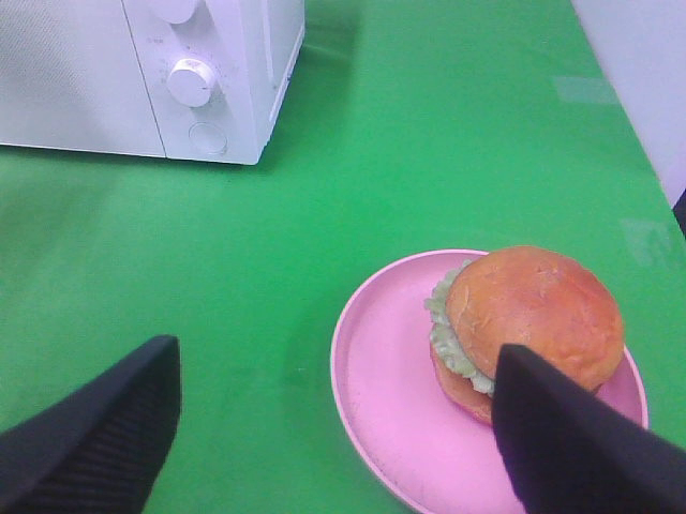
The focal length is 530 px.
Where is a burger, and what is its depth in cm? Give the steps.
Position in the image: (531, 315)
Edges: (433, 354), (614, 300)
Size in pixels = sqrt((614 - 433)**2 + (354 - 300)**2) = 189 px
Real size ~ 11.2 cm
Depth = focal length * real size / size in pixels = 530 * 11.2 / 189 = 31.4 cm
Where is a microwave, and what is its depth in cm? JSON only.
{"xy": [140, 75], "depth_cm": 45.5}
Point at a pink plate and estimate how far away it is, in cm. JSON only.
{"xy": [375, 375], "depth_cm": 38.1}
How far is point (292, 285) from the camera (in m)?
0.44
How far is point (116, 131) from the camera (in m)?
0.50
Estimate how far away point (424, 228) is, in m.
0.48
